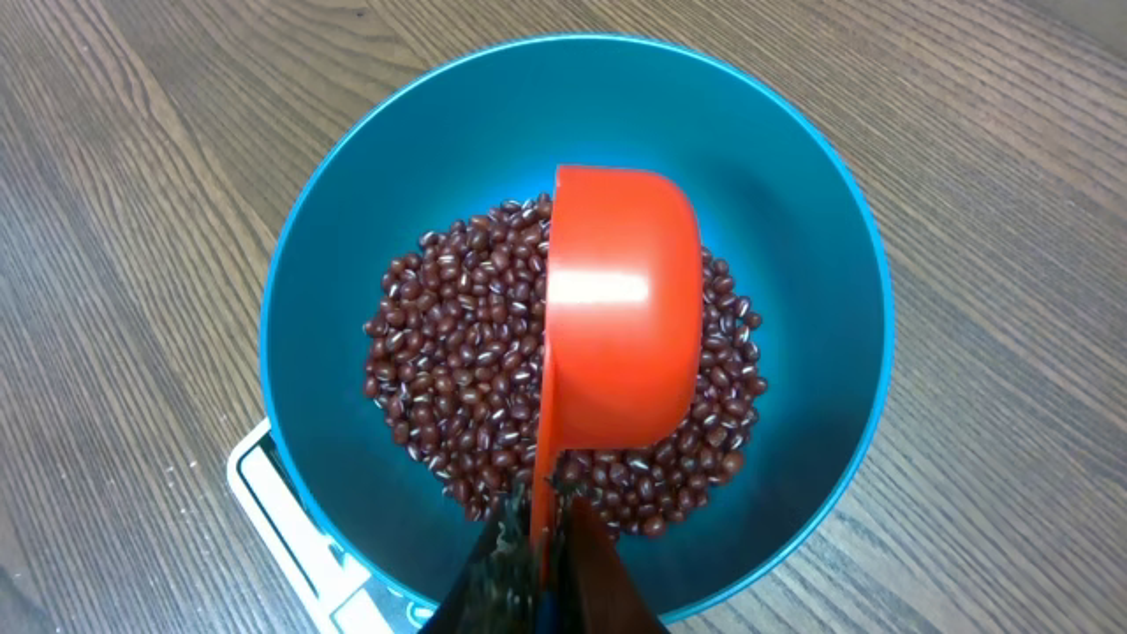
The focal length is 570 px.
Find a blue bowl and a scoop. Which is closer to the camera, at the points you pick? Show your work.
Blue bowl: at (592, 99), depth ≈ 19.2 cm
Scoop: at (624, 254), depth ≈ 10.3 cm
Compare the depths: 10.3 < 19.2
Answer: scoop
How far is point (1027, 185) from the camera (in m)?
0.255
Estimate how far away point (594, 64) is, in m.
0.181
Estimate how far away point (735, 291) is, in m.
0.205
